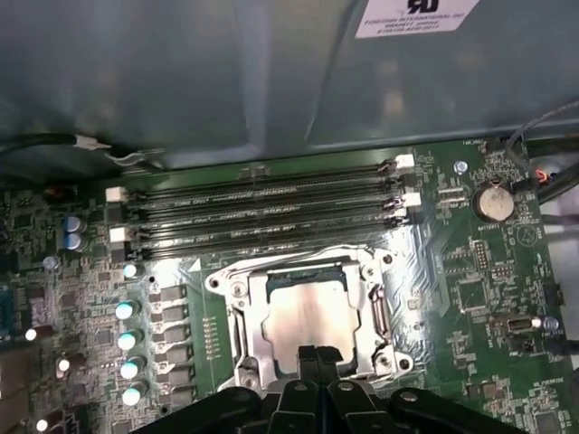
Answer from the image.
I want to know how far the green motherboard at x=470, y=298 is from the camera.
198 mm
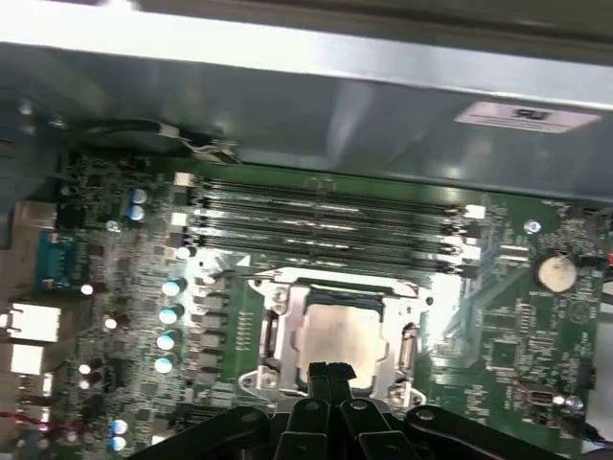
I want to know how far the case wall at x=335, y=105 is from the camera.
108 mm
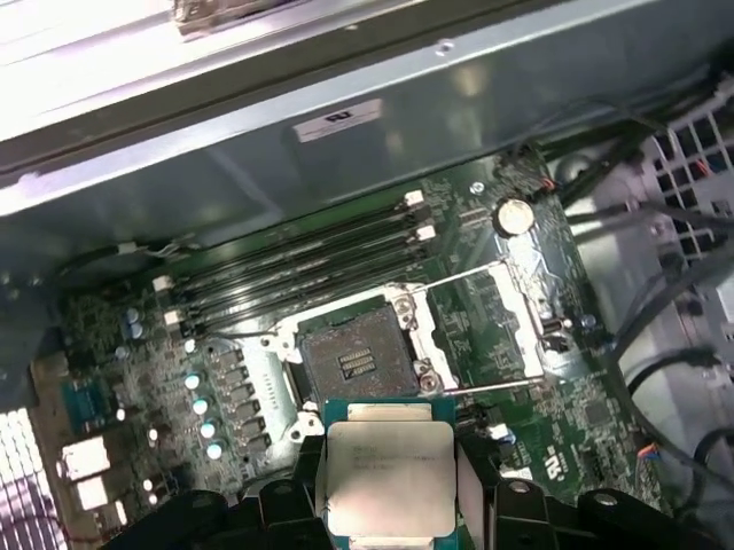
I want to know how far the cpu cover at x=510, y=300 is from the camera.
263 mm
